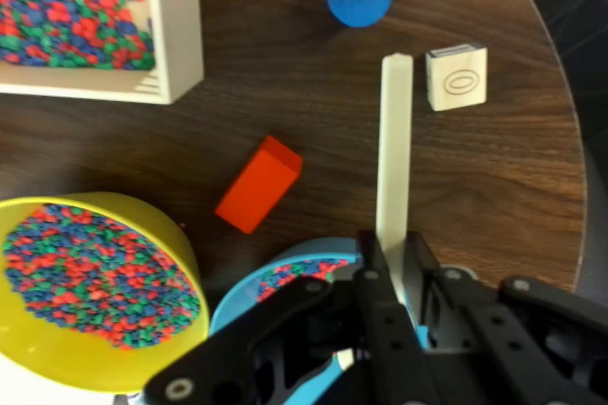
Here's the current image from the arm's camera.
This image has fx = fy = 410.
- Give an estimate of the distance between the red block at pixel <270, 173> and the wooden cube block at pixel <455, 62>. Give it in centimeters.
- 12.8 cm
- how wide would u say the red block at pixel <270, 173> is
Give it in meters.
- 0.030 m
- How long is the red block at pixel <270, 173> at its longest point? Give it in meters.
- 0.065 m
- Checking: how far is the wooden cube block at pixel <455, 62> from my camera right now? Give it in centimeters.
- 23.0 cm
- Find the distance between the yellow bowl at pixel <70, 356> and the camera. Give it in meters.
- 0.332 m
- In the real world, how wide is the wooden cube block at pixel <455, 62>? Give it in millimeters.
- 32 mm
